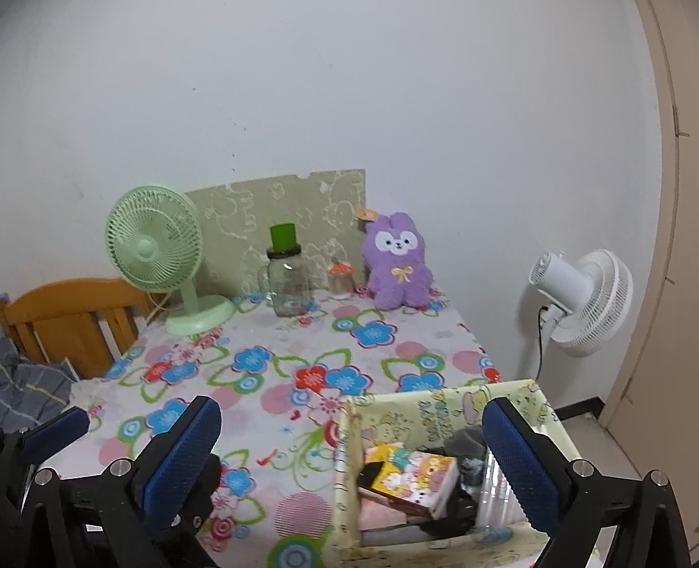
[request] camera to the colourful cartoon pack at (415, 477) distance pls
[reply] 8.3 in
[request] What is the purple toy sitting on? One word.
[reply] Table
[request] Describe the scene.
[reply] A table with a colourful floral cover stands against a pale wall, holding a light green fan, a glass jar with a green lid, a small orange-topped container and a purple plush toy. In front is a yellow patterned bin with assorted items inside, and a white fan is to the right. Dark gripper fingers with blue pads show at the bottom of the view.
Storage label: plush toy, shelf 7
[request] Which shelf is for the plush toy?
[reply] The plush toy goes on shelf 7.
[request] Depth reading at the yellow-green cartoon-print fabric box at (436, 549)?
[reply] 5.3 in
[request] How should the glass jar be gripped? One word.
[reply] Gently
